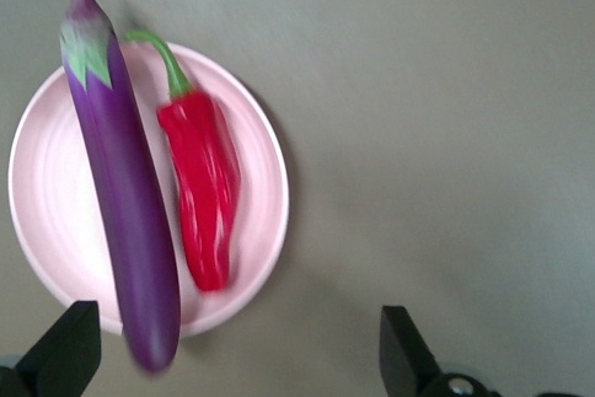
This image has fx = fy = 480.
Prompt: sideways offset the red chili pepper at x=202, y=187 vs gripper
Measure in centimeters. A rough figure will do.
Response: Left by 3cm

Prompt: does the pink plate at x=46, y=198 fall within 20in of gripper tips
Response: Yep

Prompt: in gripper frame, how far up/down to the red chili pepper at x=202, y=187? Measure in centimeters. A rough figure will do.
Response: Up by 3cm

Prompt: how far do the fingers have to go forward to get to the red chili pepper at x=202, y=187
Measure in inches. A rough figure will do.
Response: 5in

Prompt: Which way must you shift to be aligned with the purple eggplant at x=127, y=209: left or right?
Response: Left

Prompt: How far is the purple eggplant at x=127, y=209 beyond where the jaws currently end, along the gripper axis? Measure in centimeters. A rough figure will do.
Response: 13cm

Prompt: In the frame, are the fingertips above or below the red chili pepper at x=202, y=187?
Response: Below

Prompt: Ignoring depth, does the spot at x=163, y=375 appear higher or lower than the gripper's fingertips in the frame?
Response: Lower

